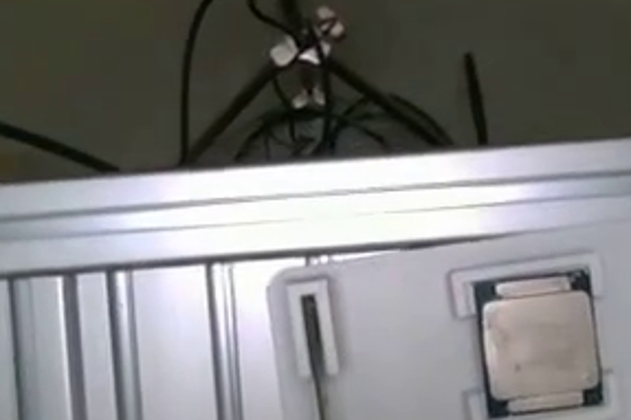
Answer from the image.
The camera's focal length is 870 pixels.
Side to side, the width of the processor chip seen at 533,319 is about 4.4 cm.
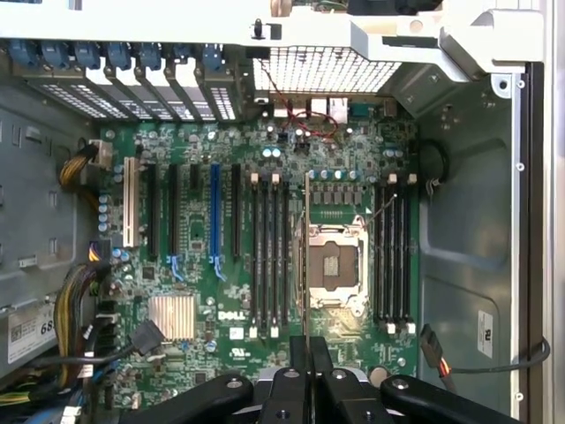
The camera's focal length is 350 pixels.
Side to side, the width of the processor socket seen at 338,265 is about 6.0 cm.
